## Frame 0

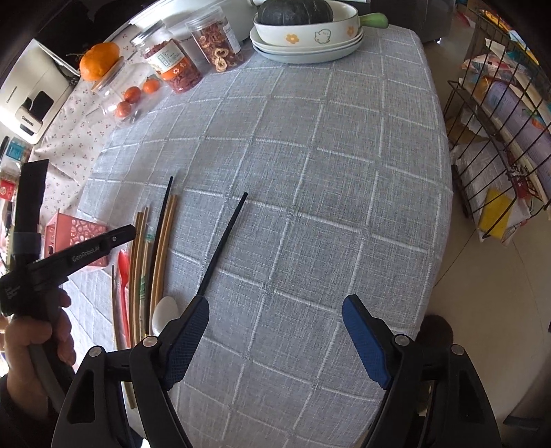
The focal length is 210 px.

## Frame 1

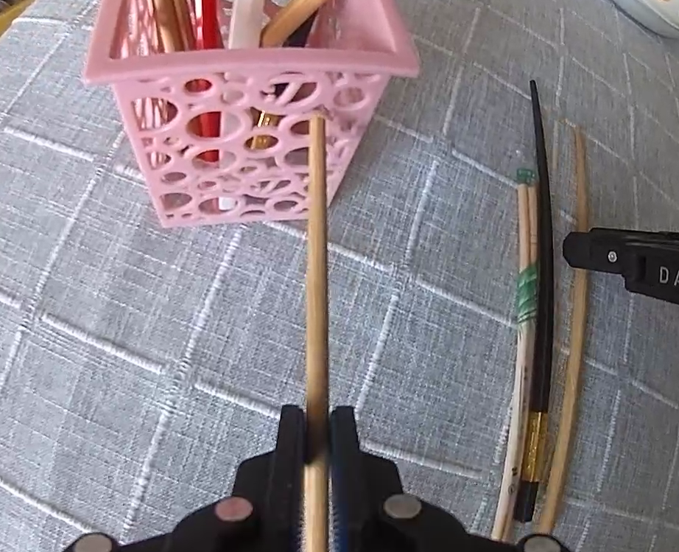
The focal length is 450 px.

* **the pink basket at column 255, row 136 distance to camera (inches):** 5
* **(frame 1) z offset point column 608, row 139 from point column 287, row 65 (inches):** 7
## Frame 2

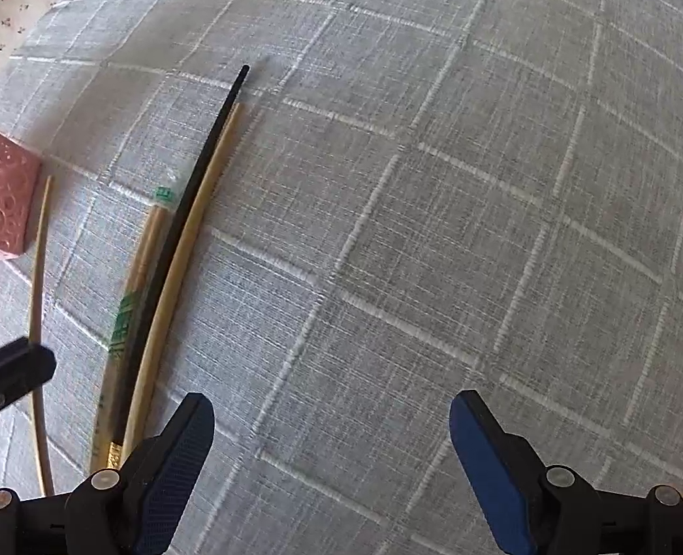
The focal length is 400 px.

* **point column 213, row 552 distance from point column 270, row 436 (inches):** 3
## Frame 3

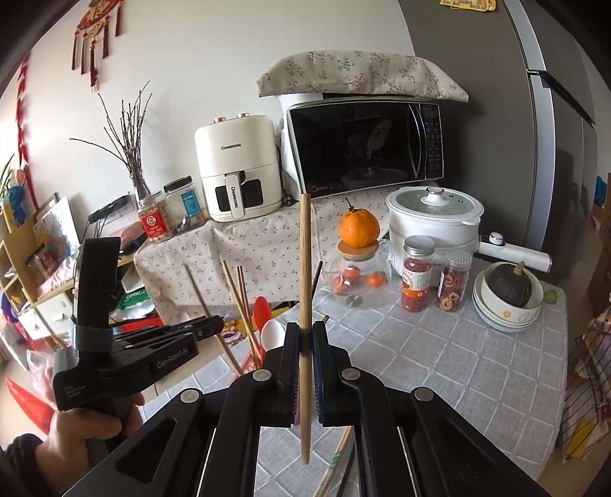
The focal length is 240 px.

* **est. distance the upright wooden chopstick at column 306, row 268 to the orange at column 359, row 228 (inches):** 12
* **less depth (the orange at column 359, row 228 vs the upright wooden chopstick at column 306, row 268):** upright wooden chopstick
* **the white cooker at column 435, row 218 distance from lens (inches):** 15
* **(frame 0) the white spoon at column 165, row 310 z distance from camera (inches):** 8
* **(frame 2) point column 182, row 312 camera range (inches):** 7
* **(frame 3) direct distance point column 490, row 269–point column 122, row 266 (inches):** 47
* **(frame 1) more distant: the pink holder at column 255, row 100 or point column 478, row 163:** point column 478, row 163
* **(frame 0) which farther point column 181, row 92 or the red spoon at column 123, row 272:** point column 181, row 92
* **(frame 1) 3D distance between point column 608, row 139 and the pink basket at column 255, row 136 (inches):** 10
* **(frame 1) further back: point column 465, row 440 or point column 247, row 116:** point column 465, row 440
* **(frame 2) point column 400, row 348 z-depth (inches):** 6
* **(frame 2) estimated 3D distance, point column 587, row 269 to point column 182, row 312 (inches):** 7
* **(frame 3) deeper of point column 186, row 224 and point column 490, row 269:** point column 186, row 224
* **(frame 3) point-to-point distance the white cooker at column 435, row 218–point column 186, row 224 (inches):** 26
